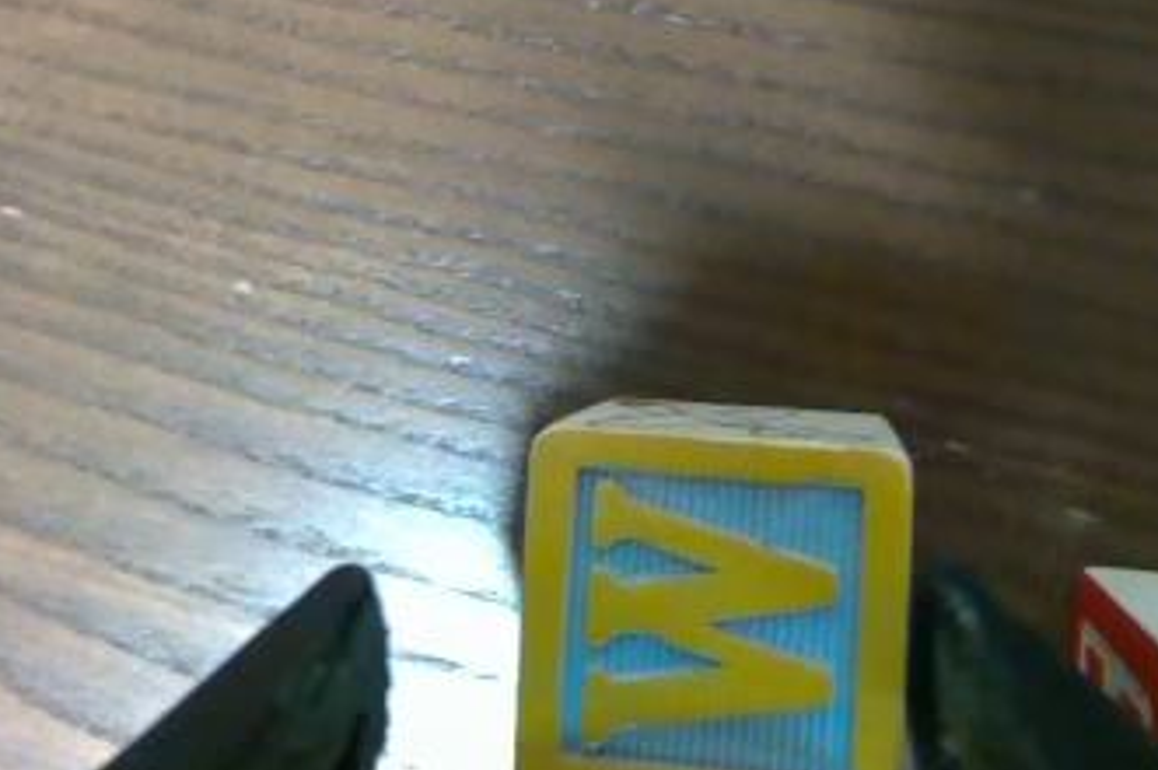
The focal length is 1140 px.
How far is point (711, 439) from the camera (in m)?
0.088
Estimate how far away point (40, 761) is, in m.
0.128
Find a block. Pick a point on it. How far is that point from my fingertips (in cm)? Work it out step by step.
Where the fingertips would meet: pixel (623, 664), depth ≈ 9.5 cm
Block: pixel (718, 512), depth ≈ 8.7 cm
Forward = object depth - fingertip depth = 8.7 - 9.5 = -0.8 cm
Right of the fingertips ≈ 0.7 cm
Down from the fingertips ≈ -1.5 cm
Total distance = sqrt(forward^2 + right^2 + down^2) = sqrt((-0.8)^2 + 0.7^2 + (-1.5)^2) = 1.8 cm
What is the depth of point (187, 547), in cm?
12.6
